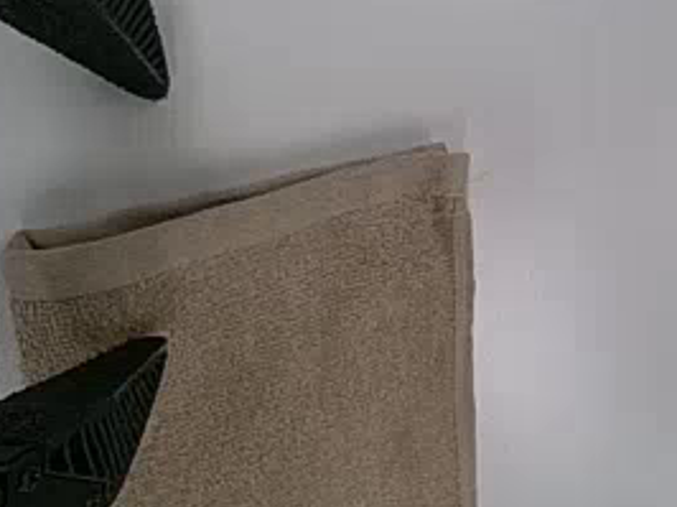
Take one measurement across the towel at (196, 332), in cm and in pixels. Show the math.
Physical size ≈ 17.3 cm
Endpoints: (19, 335), (470, 329)
Apparent size = √((470 − 19)² + (335 − 329)²) = 451 px
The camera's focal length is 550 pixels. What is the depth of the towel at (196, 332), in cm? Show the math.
Depth = focal length × physical size ÷ apparent size = 550 × 17.3 ÷ 451 = 21.1 cm
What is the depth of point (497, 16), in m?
0.225
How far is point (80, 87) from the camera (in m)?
0.169
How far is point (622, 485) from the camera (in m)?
0.349
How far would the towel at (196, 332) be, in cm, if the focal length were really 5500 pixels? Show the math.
Depth = focal length × physical size ÷ apparent size = 5500 × 17.3 ÷ 451 = 211.0 cm
